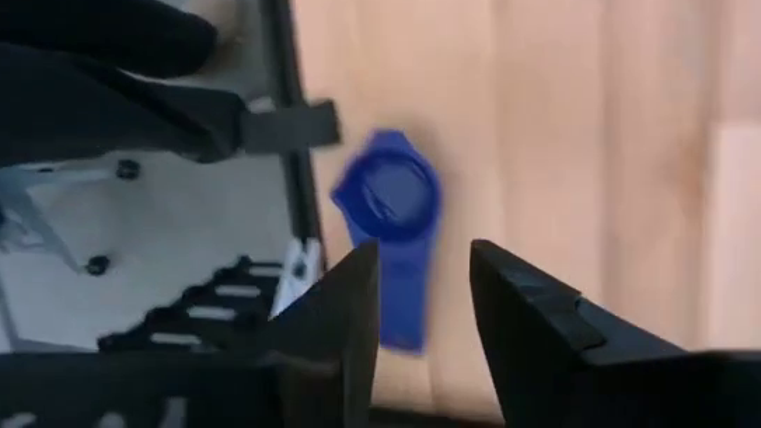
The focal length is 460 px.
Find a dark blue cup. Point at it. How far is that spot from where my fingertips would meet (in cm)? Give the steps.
Where the fingertips would meet: pixel (431, 255), depth ≈ 10.9 cm
Dark blue cup: pixel (390, 204), depth ≈ 23.8 cm
Ahead = object depth − fingertip depth = 23.8 − 10.9 = 12.9 cm
Right of the fingertips ≈ -0.9 cm
Down from the fingertips ≈ -0.5 cm
Distance = √(ahead² + right² + down²) = √(12.9² + (-0.9)² + (-0.5)²) = 12.9 cm
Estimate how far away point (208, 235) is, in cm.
133.0
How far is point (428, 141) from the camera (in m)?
0.24
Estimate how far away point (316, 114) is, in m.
0.24
